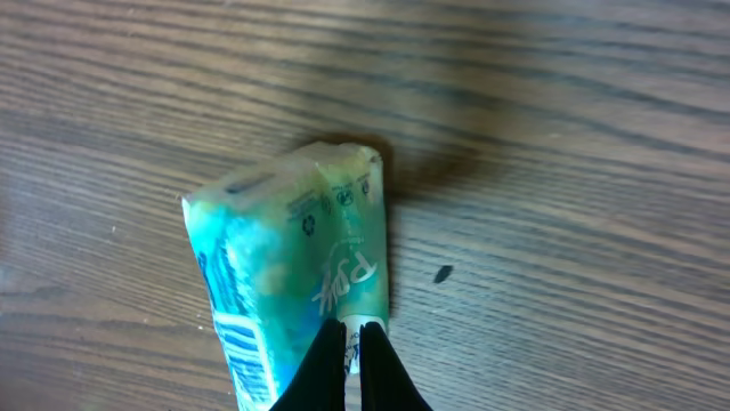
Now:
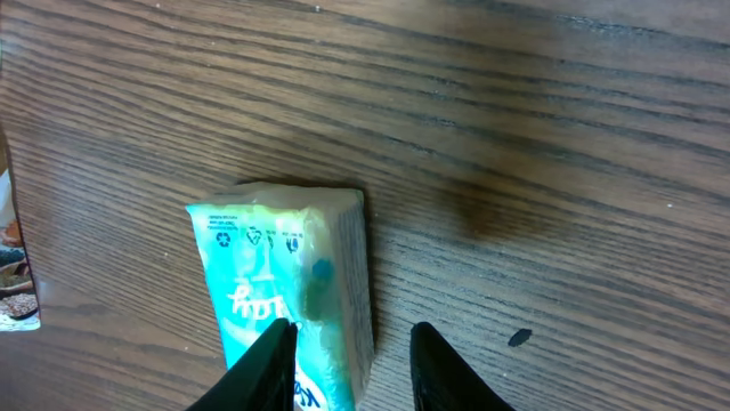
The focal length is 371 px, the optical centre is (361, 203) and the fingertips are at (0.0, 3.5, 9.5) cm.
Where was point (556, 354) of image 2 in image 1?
[476, 286]
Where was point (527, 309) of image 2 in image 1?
[446, 247]
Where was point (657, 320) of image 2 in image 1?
[556, 244]
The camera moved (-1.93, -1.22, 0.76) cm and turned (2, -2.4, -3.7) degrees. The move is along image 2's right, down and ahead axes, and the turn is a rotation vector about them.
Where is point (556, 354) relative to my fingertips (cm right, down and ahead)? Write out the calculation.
Match in image 1: (476, 286)
Lens distortion: small
Without the rotation = (476, 286) rotated by (-2, 2.4, 3.7) degrees = (488, 309)
Shift in x = 488 - 556 = -68 px
Pixels from centre = 488 - 361 = 127 px
Depth = (focal length * move right - pixels from centre * move ahead) / shift = (371 * (-1.93) - 127 * 0.76) / (-68) = (-716.03 - 96.52) / (-68) = -812.55 / (-68) = 11.9 cm
Right of the camera = (x - centre x) * depth / focal length = (556 - 361) * 11.9 / 371 = 6.3 cm
Down from the camera = (y - centre y) * depth / focal length = (354 - 203) * 11.9 / 371 = 4.8 cm
From the fingertips = (right, down, depth) - fingertips = (6.3, 4.8, 11.9) - (0.0, 3.5, 9.5) = (6.3, 1.3, 2.4) cm
If I closed now, would that point be between the fingertips? no
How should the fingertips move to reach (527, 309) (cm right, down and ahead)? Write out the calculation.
Match in image 1: (446, 247)
Lens distortion: small
Without the rotation = (446, 247) rotated by (-2, 2.4, 3.7) degrees = (459, 267)
Shift in x = 459 - 527 = -68 px
Pixels from centre = 459 - 361 = 98 px
Depth = (focal length * move right - pixels from centre * move ahead) / shift = (371 * (-1.93) - 98 * 0.76) / (-68) = (-716.03 - 74.48) / (-68) = -790.51 / (-68) = 11.6 cm
Right of the camera = (x - centre x) * depth / focal length = (527 - 361) * 11.6 / 371 = 5.2 cm
Down from the camera = (y - centre y) * depth / focal length = (309 - 203) * 11.6 / 371 = 3.3 cm
From the fingertips = (right, down, depth) - fingertips = (5.2, 3.3, 11.6) - (0.0, 3.5, 9.5) = (5.2, -0.2, 2.1) cm
If I closed now, would that point be between the fingertips? no
